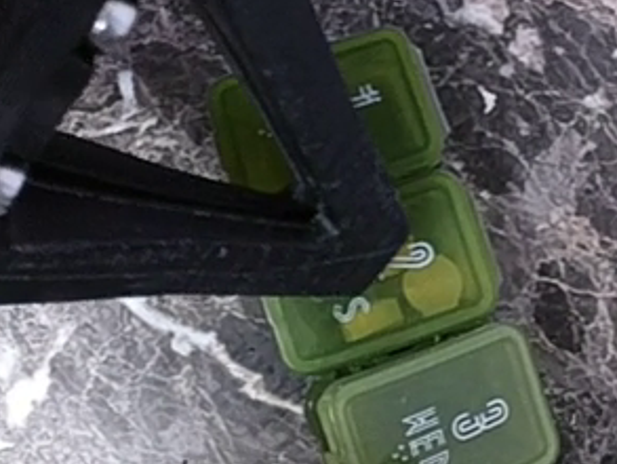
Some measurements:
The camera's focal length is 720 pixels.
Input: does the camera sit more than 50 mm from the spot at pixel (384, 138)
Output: Yes.
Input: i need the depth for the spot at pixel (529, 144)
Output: Approx. 152 mm.
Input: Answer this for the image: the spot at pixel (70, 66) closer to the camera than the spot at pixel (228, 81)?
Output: Yes.
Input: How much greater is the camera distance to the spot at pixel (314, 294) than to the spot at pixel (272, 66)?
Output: Approx. 28 mm.
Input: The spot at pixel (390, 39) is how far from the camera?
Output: Approx. 131 mm.
